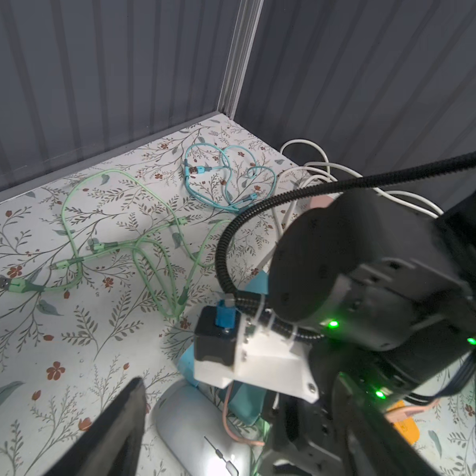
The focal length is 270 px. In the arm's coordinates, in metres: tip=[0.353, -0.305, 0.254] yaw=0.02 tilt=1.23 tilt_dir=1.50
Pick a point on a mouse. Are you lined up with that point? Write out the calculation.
Mouse: at (199, 429)
Spot straight below the gripper: (178, 460)
Offset right in the picture ≈ 0.016 m
Offset up in the picture ≈ 0.023 m
Picture right, in the arm's axes = (cos(yaw), sin(yaw)) = (cos(0.02), sin(0.02)) = (1.000, 0.020)
Picture up, in the arm's axes = (-sin(yaw), cos(yaw)) = (-0.020, 1.000)
Move = offset right · picture right + offset up · picture up = 0.016 · (1.000, 0.020) + 0.023 · (-0.020, 1.000) = (0.016, 0.023) m
Target = tip + move = (0.353, -0.305) + (0.016, 0.023) = (0.369, -0.282) m
Distance to move = √(0.016² + 0.023²) = 0.028 m
Lined up (within 0.02 m)? 0.028 ≥ 0.02, so no
